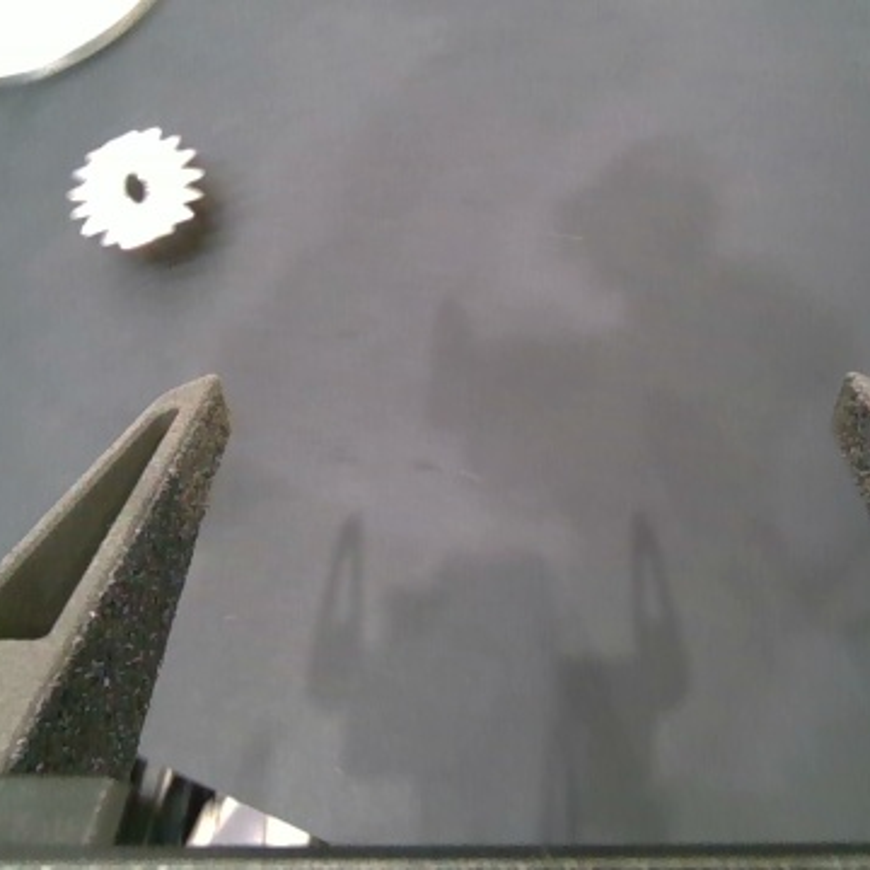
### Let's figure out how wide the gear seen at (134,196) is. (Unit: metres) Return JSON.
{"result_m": 0.045}

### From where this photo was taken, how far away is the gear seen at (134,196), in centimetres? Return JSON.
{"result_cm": 28.3}

